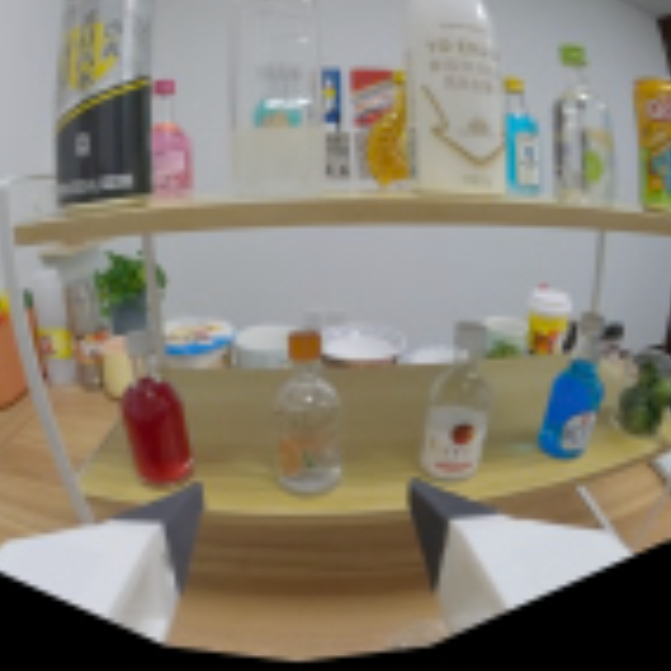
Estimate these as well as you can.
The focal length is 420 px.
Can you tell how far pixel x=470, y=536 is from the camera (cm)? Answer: I'd estimate 9 centimeters.
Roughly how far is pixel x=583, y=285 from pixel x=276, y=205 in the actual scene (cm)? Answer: Roughly 254 centimeters.
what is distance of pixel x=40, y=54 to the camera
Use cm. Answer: It's 88 centimeters away.
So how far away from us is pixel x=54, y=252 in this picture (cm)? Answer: It's 114 centimeters away.
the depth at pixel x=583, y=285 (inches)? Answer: 86 inches or so.
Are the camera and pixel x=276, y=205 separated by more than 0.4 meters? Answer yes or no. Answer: No
